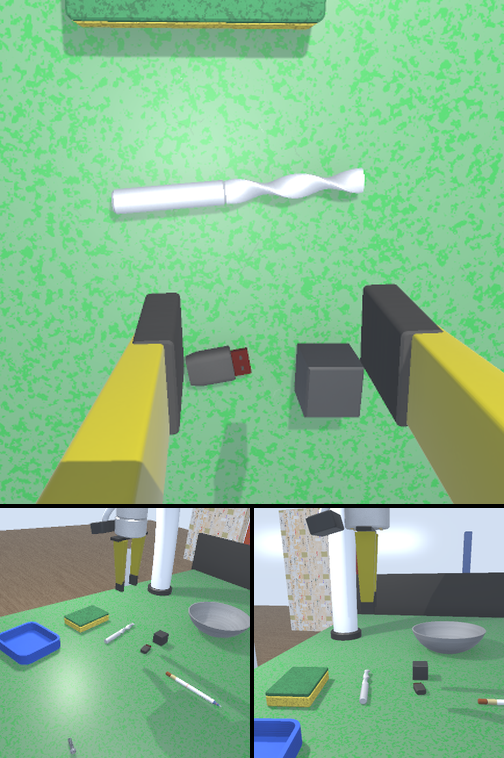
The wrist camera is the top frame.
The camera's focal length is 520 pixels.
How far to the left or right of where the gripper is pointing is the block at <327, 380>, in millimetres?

Right by 44 mm.

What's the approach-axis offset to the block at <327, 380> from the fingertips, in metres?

0.111 m.

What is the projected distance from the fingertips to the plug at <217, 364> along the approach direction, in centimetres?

12.8 cm.

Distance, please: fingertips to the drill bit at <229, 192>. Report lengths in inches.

5.2 in.

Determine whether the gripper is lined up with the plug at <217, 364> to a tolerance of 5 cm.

No.

